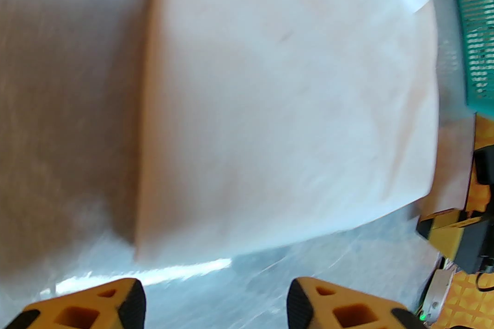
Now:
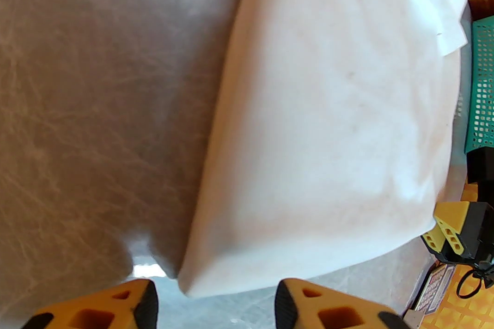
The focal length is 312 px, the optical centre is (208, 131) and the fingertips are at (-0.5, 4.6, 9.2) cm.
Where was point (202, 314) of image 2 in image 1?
[207, 288]
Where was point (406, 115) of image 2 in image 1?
[370, 73]
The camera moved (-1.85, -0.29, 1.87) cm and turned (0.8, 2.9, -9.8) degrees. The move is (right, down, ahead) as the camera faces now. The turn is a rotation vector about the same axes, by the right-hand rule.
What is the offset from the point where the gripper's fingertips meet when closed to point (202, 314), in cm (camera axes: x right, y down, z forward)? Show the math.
Match in image 1: (207, 288)
Lens distortion: too large to triangulate
Estimated depth ≈ 12.0 cm
Right of the camera ≈ -0.3 cm
Down from the camera ≈ 8.1 cm
From the fingertips = (right, down, depth) − fingertips = (-0.3, 8.1, 12.0) − (-0.5, 4.6, 9.2) = (0.2, 3.5, 2.8) cm
Is that point where the fingertips would close? no
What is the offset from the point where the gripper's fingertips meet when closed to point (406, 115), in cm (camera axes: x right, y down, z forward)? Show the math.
Match in image 1: (370, 73)
Lens distortion: too large to triangulate
Estimated depth ≈ 18.4 cm
Right of the camera ≈ 13.9 cm
Down from the camera ≈ -1.1 cm
From the fingertips = (right, down, depth) − fingertips = (13.9, -1.1, 18.4) − (-0.5, 4.6, 9.2) = (14.4, -5.7, 9.2) cm
Is that point where the fingertips would close? no
